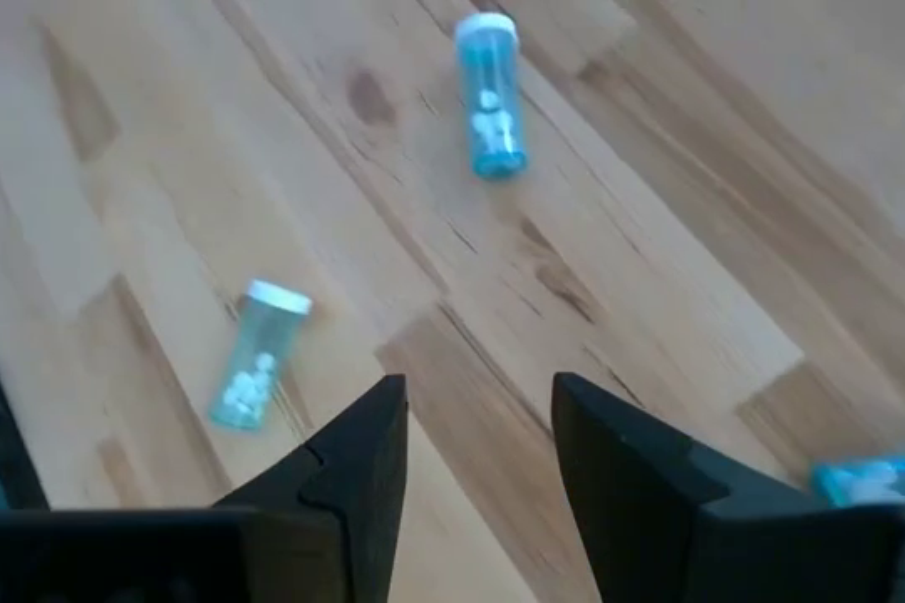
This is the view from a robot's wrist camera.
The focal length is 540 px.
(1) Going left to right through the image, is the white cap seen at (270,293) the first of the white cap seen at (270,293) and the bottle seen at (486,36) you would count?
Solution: yes
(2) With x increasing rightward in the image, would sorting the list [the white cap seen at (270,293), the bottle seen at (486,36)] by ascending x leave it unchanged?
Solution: yes
